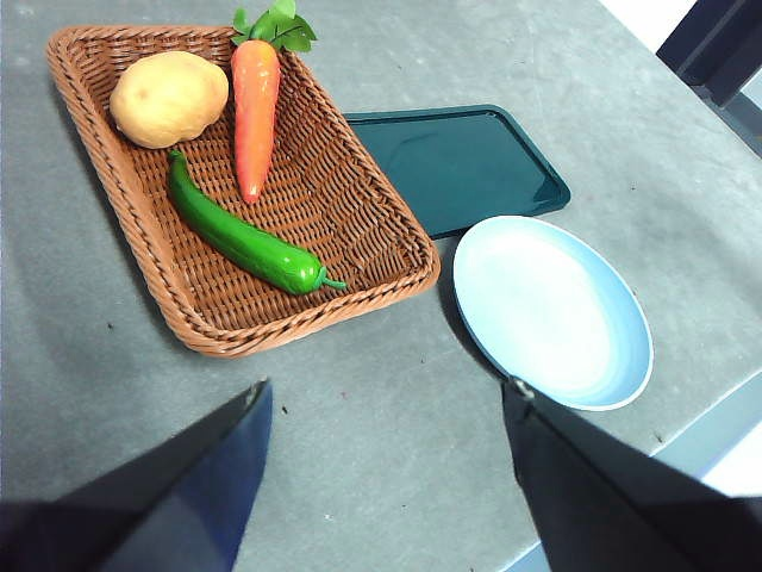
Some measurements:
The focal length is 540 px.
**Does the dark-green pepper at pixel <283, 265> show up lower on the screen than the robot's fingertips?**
No.

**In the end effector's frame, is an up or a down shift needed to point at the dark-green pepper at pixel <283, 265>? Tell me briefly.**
The gripper should go down.

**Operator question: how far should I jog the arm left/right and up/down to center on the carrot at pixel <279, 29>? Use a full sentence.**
Lining up the fingers on the carrot at pixel <279, 29> means moving them 9.2 cm to the left and 11.4 cm up.

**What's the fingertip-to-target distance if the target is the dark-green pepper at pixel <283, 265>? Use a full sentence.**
The straight-line distance between the gripper tips and the dark-green pepper is 25.0 cm.

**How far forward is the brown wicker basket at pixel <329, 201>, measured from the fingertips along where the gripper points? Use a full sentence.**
In the pointing direction, the distance still to close between the jaws and the brown wicker basket is 32.7 cm.

